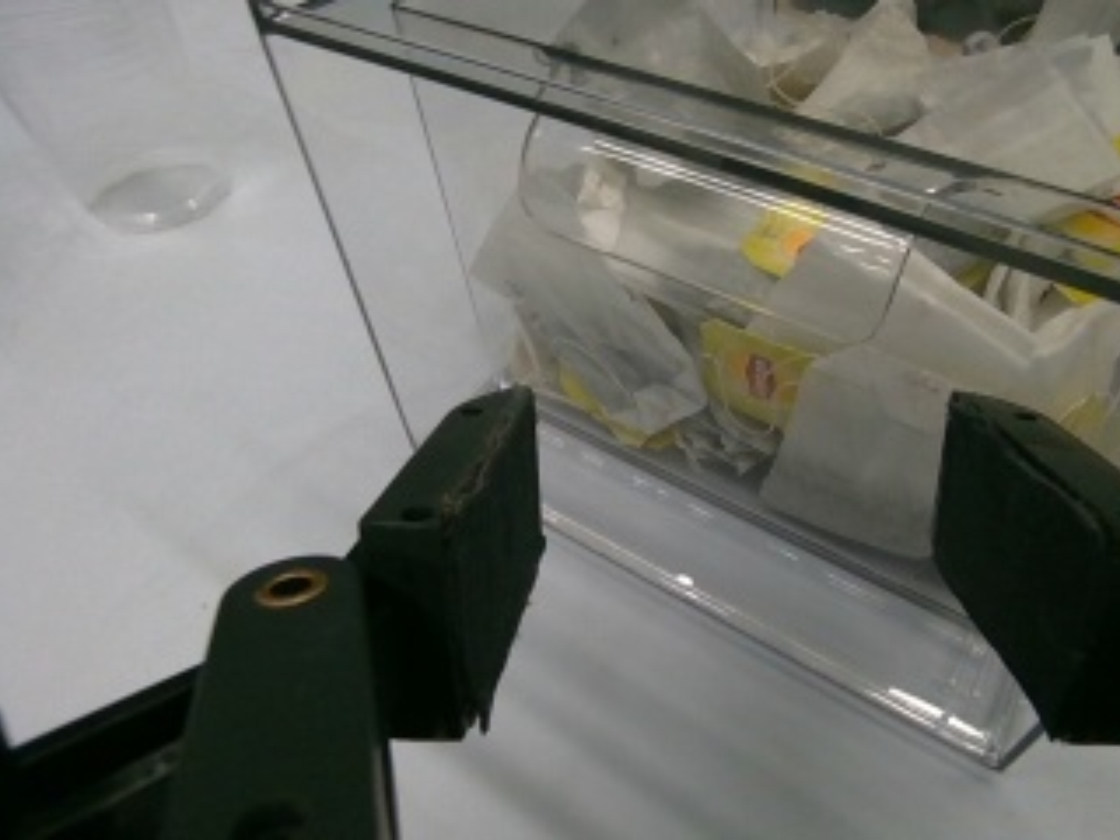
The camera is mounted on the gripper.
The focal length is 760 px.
(1) distance from the yellow tag at (754,369) to the tea bag at (852,481)? Measure in meters.
Solution: 0.033 m
(2) How much jaw opening does the yellow tag at (754,369) require? Measure in meters.
Solution: 0.019 m
